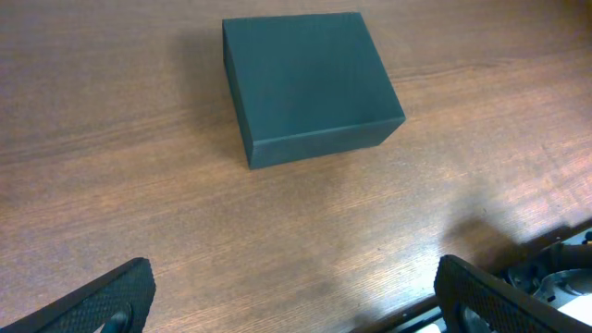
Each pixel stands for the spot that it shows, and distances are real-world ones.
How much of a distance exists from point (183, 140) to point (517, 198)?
1.736 feet

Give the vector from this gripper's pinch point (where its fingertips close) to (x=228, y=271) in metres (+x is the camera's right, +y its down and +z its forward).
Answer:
(-0.082, 0.092, 0.266)

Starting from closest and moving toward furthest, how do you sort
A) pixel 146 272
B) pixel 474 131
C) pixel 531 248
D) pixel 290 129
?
pixel 146 272 < pixel 290 129 < pixel 531 248 < pixel 474 131

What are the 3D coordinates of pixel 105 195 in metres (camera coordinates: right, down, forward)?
(-0.231, 0.035, 0.361)

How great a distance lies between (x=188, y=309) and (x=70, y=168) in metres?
0.22

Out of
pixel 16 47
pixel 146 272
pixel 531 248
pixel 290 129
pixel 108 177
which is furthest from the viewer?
pixel 531 248

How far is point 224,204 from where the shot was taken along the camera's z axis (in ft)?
1.27

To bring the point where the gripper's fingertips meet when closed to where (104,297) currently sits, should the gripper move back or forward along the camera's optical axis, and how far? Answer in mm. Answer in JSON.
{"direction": "back", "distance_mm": 23}

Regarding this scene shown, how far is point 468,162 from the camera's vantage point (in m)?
0.49

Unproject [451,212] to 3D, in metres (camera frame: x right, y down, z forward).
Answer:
(0.235, 0.068, 0.453)

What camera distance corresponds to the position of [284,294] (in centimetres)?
36.5

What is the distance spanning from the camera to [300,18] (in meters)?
0.41

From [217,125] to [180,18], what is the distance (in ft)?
0.65

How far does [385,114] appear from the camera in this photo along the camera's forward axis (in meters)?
0.38

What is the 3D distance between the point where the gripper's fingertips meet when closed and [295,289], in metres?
0.30

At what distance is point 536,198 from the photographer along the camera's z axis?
49.6 centimetres

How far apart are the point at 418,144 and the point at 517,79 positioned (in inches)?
11.70

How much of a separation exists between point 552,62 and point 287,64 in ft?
2.02

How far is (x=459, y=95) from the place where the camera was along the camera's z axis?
538 millimetres

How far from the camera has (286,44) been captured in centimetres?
38.7

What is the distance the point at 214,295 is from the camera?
13.74 inches

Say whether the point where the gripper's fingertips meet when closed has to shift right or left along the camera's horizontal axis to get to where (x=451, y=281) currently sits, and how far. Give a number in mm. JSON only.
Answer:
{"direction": "right", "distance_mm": 46}

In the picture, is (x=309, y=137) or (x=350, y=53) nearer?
(x=309, y=137)

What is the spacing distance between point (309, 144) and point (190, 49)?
24.6 centimetres

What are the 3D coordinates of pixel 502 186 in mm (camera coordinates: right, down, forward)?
(339, 32, 490)

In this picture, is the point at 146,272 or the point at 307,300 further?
the point at 307,300

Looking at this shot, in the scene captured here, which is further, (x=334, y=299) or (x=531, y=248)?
(x=531, y=248)
